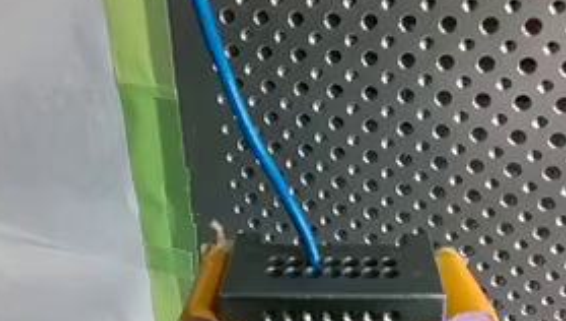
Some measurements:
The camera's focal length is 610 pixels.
* **depth to the spot at 226,163 (inches):** 15.6
* **the spot at 378,66 distance from lens (inches):** 12.9
* **sensor-to-spot at 179,15 distance (inches):** 13.9
* **further back: the spot at 80,216 or the spot at 283,23:** spot at 80,216
* **straight-line distance the spot at 80,216 to the spot at 378,66 (inches):** 10.5
